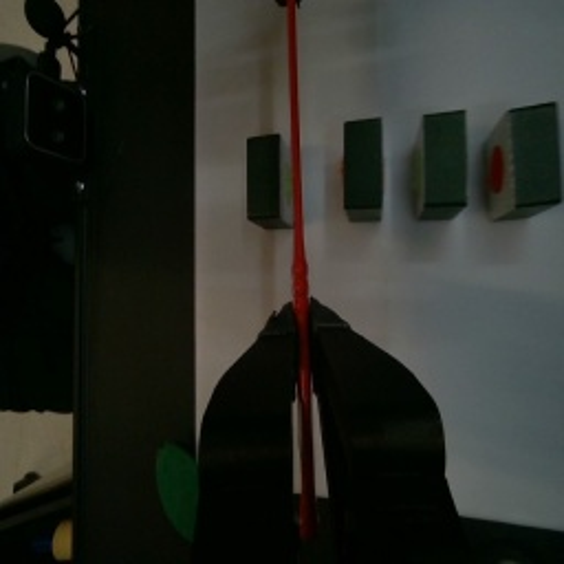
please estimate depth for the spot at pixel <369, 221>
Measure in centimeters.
As far as I can tell, the spot at pixel <369, 221> is 24 cm from the camera.
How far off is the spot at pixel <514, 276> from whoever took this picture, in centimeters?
The spot at pixel <514, 276> lies at roughly 21 cm from the camera.
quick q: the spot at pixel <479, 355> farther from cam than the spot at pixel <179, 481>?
no
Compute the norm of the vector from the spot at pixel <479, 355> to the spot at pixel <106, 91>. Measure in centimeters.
The spot at pixel <479, 355> and the spot at pixel <106, 91> sit about 34 cm from each other.
